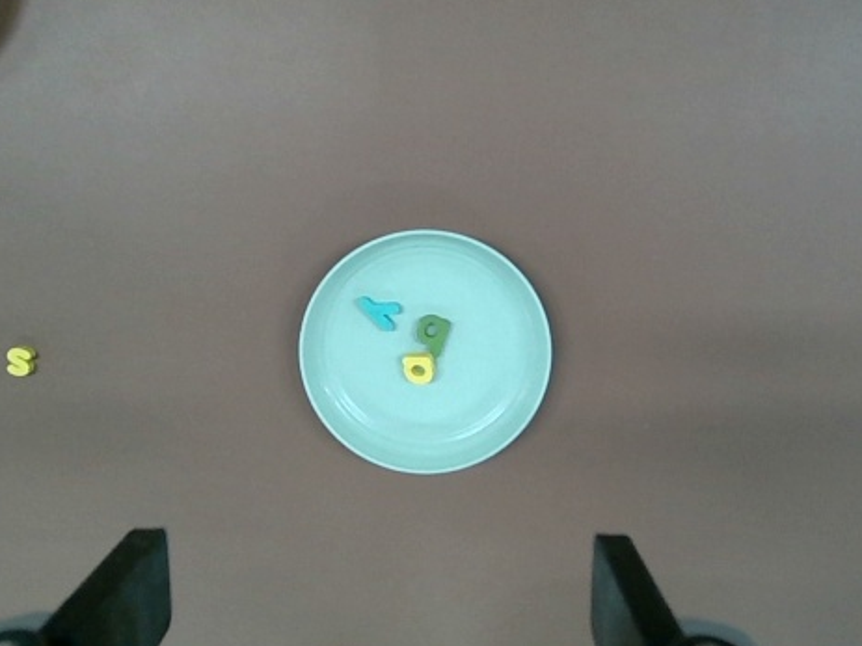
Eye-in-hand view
Q1. how far do I still have to push forward to be even with the blue plate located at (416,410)
Roughly is fine.
A1. 42 cm

